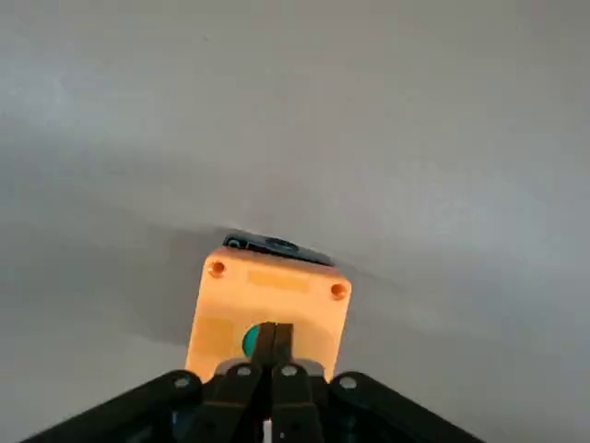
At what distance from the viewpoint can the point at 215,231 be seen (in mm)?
238

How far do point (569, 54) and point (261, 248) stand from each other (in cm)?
24.7

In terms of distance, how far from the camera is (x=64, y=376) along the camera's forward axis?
0.24 meters

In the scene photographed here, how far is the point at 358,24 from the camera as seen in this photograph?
0.23 meters

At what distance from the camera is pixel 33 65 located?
0.22 m

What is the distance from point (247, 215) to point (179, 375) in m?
0.14

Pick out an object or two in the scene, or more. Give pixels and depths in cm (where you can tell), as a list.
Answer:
- green button (251, 341)
- orange button box (268, 309): 16.9 cm

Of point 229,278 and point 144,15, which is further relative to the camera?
point 144,15

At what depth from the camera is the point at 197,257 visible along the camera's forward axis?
0.784 ft

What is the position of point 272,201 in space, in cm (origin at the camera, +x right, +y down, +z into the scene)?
(-1.6, -1.7, 23.9)

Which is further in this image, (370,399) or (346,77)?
(346,77)

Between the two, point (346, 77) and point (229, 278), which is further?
point (346, 77)

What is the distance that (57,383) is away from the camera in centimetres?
24.0

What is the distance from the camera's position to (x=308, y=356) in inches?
6.73

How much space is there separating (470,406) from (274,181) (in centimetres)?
21.8

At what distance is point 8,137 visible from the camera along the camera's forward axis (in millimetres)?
225

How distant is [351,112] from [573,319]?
22.2 centimetres

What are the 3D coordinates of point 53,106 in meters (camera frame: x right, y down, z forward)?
(-0.155, -0.076, 0.225)
